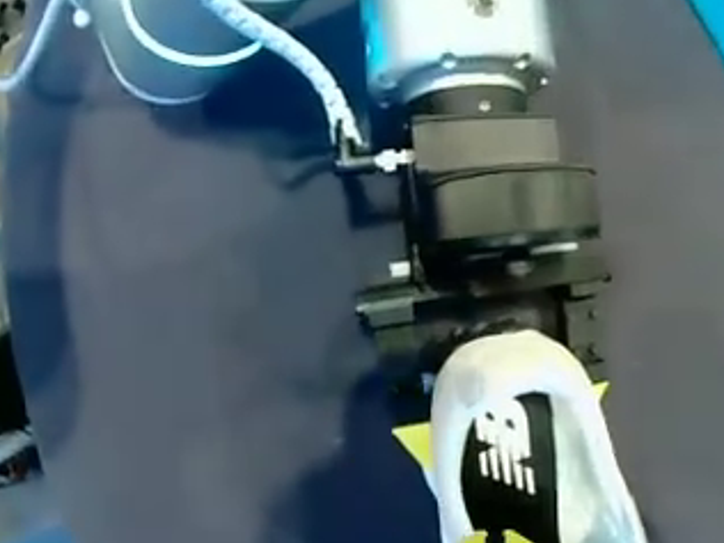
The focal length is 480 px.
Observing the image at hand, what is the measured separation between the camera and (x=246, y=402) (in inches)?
11.41

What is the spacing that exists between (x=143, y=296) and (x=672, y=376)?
36.5cm

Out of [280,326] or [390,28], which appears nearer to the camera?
[390,28]

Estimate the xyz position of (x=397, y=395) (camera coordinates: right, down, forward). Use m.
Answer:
(0.017, 0.062, 0.239)

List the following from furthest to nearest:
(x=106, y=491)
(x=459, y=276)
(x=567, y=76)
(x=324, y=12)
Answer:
(x=324, y=12) > (x=567, y=76) > (x=106, y=491) > (x=459, y=276)

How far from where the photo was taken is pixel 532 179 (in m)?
0.155

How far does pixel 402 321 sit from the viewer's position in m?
0.231

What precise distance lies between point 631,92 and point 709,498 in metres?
0.315

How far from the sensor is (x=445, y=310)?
23.6cm

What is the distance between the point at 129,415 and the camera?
29.6 centimetres

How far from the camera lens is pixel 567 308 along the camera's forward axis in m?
0.235

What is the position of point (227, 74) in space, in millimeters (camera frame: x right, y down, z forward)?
(-89, -122, 276)

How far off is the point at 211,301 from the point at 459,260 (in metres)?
0.168

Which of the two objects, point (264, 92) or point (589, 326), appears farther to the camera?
point (264, 92)

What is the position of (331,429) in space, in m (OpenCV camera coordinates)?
(-0.021, 0.094, 0.282)

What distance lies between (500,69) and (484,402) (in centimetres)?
14.7

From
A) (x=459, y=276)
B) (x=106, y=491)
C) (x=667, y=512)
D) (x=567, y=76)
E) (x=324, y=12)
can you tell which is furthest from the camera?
(x=324, y=12)

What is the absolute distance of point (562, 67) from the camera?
32.1cm

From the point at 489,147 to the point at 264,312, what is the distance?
171 millimetres

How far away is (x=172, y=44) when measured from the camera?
0.727ft

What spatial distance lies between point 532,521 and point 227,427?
0.193m

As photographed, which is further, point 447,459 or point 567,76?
point 567,76

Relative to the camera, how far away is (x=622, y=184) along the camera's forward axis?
11.74 inches
